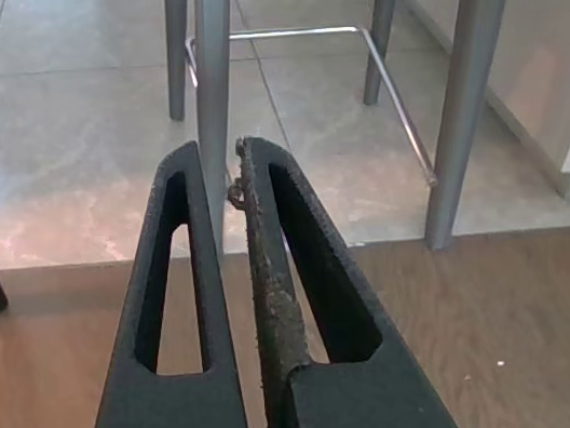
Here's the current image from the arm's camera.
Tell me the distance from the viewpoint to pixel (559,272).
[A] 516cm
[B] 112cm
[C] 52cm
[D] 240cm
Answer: B
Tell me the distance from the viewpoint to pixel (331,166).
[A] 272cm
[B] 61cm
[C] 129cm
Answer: C
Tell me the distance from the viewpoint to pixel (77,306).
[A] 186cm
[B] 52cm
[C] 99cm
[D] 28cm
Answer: C
